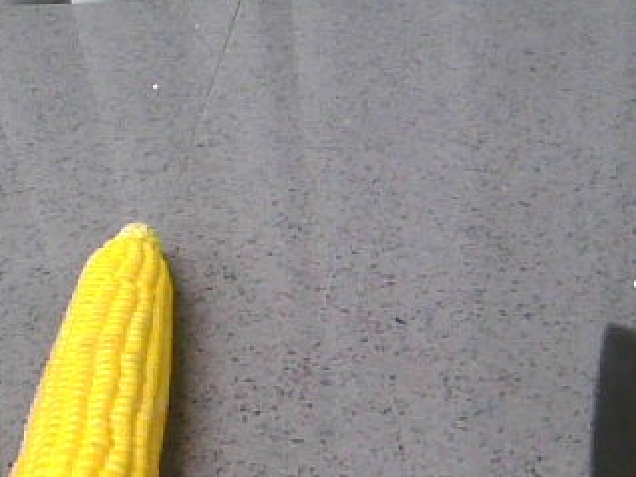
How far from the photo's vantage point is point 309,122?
57.8 cm

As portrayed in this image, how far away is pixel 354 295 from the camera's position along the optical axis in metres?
0.453

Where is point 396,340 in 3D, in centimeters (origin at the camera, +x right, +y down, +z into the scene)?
(3.4, 4.4, 42.8)

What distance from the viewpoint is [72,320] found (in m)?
0.387

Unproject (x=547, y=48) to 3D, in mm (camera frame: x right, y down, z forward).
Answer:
(147, -122, 629)

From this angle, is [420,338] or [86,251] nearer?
[420,338]

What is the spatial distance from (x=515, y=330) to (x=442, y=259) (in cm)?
5.7

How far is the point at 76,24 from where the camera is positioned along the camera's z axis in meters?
0.715

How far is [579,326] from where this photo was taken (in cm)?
42.6

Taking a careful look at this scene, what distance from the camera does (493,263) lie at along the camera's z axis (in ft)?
1.521

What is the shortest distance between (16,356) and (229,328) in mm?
95

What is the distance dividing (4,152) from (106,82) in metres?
0.093

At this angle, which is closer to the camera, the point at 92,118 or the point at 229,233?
the point at 229,233

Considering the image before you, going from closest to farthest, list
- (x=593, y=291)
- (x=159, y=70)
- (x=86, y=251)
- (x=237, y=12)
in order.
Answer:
(x=593, y=291) < (x=86, y=251) < (x=159, y=70) < (x=237, y=12)

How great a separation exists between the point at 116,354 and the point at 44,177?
21.8 cm

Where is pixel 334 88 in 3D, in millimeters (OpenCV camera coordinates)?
(11, -94, 608)

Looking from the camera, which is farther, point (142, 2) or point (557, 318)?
point (142, 2)

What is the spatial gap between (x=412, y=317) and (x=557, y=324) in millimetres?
62

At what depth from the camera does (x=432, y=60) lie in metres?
0.627

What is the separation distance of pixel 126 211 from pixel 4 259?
67 millimetres

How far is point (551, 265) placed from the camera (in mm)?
459

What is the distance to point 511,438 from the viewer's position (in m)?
0.383

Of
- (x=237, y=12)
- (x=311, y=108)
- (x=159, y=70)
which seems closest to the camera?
(x=311, y=108)
